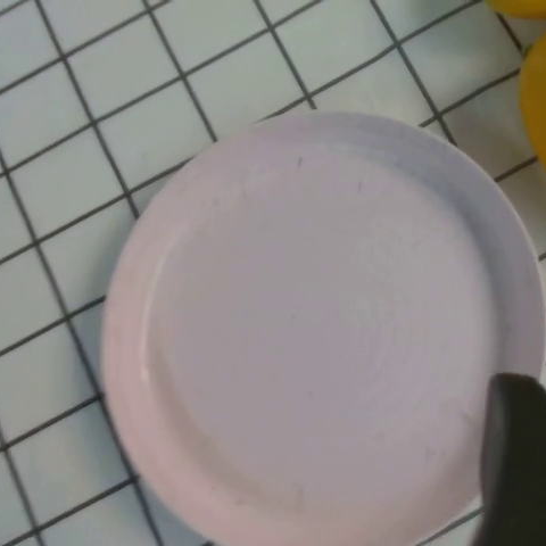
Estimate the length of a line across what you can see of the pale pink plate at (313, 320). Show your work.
True size ≈ 19.2 cm
Opposite edges: (102, 329), (544, 329)
Size in the image = 544 - 102 = 442 px
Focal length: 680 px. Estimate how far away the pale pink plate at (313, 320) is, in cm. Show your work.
Depth = focal length × true size / size in the image = 680 × 19.2 / 442 = 29.5 cm
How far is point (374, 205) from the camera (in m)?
0.320
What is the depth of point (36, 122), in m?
0.354
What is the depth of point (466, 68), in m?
0.330
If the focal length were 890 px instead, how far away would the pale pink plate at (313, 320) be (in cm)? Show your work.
Depth = focal length × true size / size in the image = 890 × 19.2 / 442 = 38.7 cm
